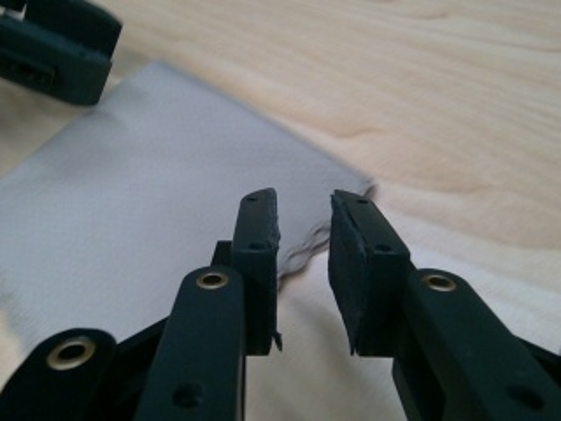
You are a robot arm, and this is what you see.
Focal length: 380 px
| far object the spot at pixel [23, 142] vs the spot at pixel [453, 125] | the spot at pixel [23, 142] |
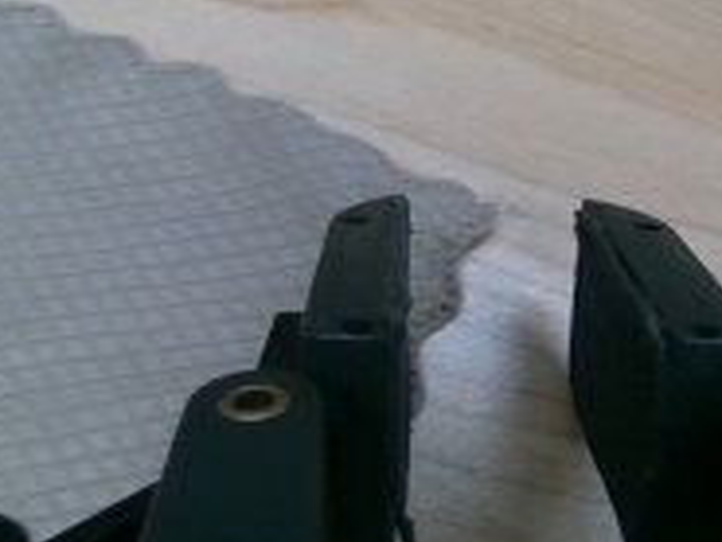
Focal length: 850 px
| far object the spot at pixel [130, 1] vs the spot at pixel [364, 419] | the spot at pixel [130, 1] |
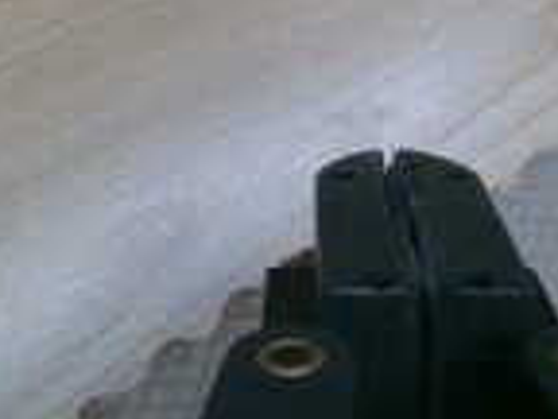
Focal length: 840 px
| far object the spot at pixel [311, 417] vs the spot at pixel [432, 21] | the spot at pixel [432, 21] |
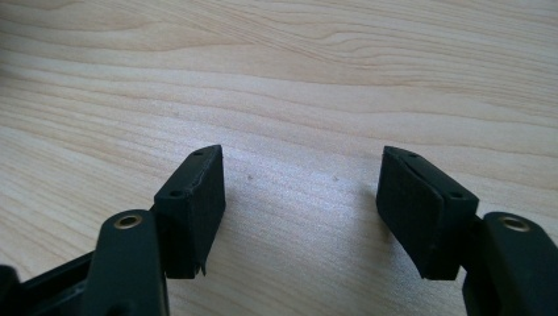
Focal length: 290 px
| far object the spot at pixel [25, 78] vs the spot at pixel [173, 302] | the spot at pixel [25, 78] |
